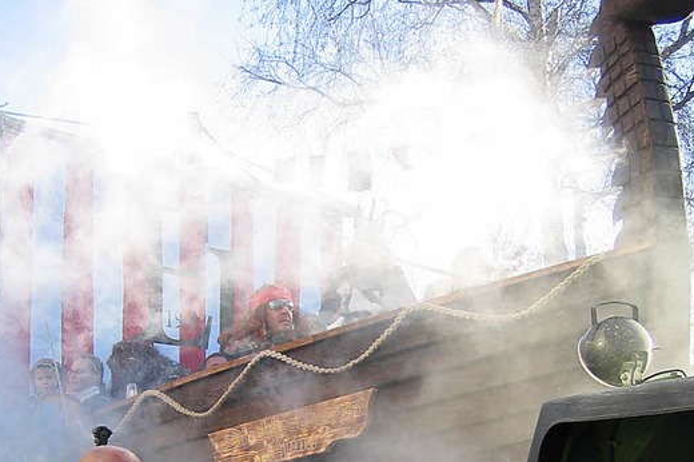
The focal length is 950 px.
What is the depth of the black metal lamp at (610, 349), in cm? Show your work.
Edges: (615, 301), (615, 387)
True span ~ 27.5 cm
Span in pixels = 387 - 301 = 86 px
Depth = focal length * true span / span in pixels = 950 * 27.5 / 86 = 303.8 cm
